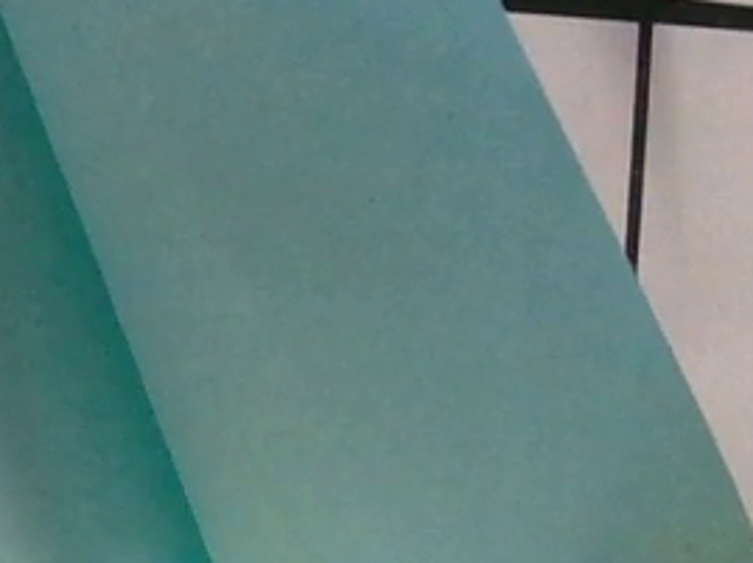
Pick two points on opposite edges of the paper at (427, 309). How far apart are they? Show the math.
Actual size ≈ 4.2 cm
Endpoints: (156, 419), (614, 235)
Size in pixels = √((614 − 156)² + (419 − 235)²) = 494 px
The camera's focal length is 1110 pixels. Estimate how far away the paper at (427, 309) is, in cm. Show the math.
Distance from the camera = focal length × actual size / size in pixels = 1110 × 4.2 / 494 = 9.4 cm
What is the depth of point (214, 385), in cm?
9.2
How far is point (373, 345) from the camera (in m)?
0.087
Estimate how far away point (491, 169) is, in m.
0.082
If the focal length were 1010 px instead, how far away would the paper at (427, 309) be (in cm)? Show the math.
Distance from the camera = focal length × actual size / size in pixels = 1010 × 4.2 / 494 = 8.6 cm
